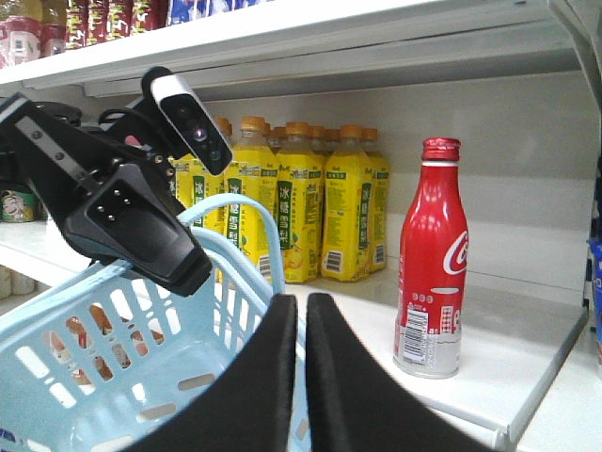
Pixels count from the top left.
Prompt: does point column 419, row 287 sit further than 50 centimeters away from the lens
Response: no

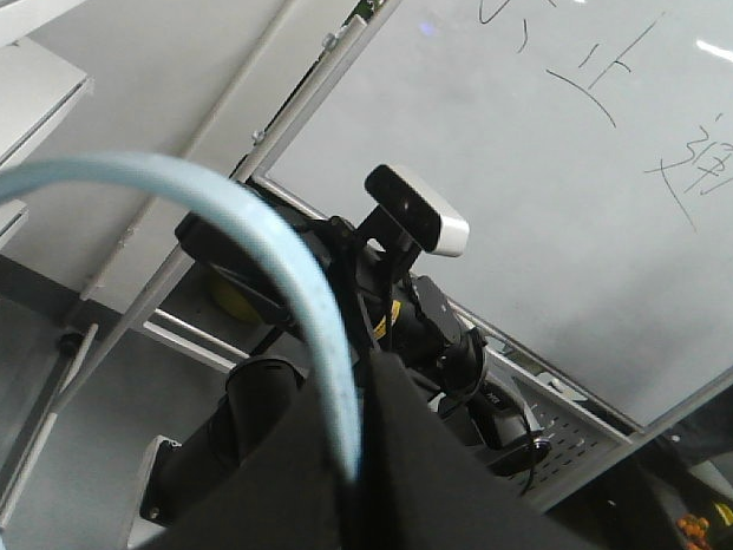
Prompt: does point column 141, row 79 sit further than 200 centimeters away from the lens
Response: no

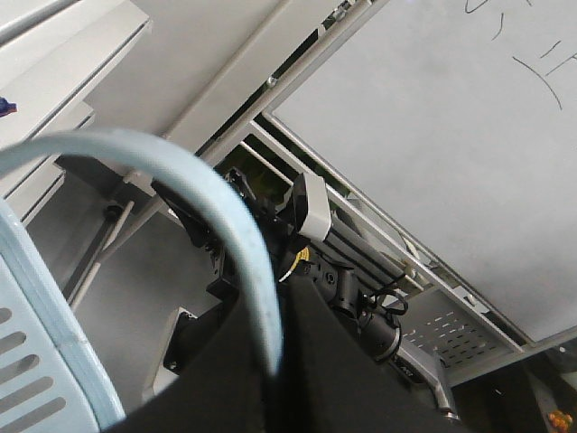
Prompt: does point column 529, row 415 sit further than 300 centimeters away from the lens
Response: no

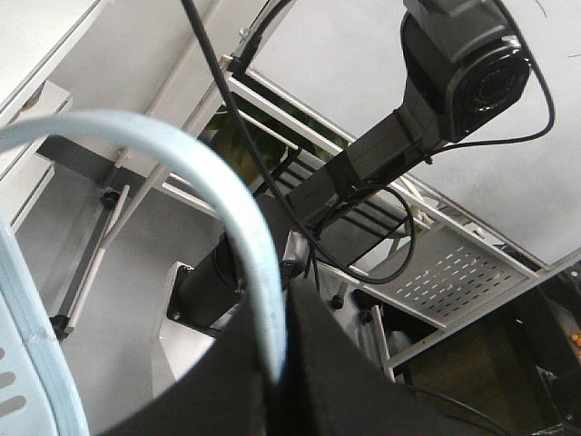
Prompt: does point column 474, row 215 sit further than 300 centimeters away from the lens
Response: no

